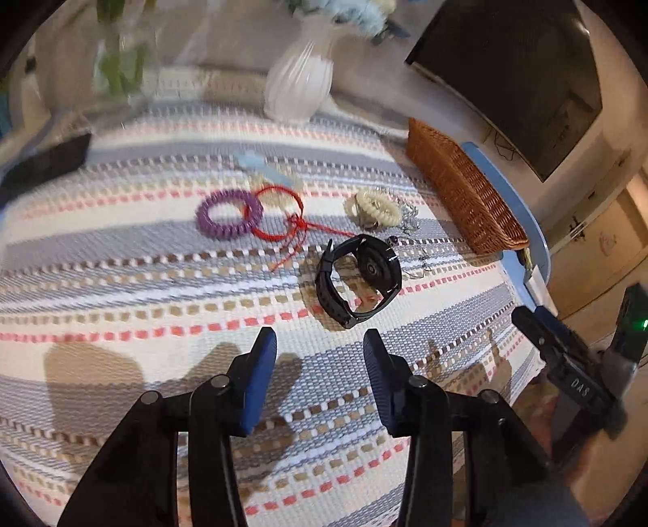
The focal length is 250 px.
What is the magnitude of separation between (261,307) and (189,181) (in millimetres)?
141

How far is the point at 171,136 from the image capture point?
0.223 metres

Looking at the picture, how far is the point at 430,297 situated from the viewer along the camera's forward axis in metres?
0.243

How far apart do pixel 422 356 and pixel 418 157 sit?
1.110 ft

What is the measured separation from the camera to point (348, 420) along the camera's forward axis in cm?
14.9

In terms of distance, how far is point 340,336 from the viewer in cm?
18.2

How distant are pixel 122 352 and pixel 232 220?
0.137 meters

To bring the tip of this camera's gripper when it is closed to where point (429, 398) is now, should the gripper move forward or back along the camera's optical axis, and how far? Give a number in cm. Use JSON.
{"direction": "back", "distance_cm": 6.4}

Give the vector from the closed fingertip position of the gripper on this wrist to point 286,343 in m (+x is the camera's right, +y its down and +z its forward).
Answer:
(-0.024, 0.016, 0.033)

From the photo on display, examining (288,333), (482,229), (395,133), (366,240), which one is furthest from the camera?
(395,133)

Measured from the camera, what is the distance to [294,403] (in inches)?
5.67

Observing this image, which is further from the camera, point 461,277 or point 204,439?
point 461,277

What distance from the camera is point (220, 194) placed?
19.6cm

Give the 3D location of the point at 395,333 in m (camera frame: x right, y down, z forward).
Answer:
(0.063, 0.055, 0.203)

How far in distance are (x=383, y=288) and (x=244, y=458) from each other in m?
0.165

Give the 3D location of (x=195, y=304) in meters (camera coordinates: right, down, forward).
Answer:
(-0.086, 0.023, 0.152)

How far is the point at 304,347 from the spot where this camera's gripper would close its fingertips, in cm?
4.3

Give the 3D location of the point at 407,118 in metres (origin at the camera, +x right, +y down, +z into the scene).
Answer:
(0.195, -0.348, 0.474)

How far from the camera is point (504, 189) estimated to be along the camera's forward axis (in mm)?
479

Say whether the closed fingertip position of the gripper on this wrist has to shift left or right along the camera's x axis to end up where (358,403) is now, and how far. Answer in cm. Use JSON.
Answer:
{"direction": "right", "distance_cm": 2.6}

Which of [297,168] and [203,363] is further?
[297,168]

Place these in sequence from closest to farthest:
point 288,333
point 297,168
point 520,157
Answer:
point 288,333, point 297,168, point 520,157

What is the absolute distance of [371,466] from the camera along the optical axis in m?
0.134

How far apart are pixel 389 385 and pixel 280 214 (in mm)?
182

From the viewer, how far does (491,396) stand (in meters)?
0.062

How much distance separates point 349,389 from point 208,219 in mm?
168

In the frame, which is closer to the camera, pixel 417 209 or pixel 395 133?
pixel 417 209
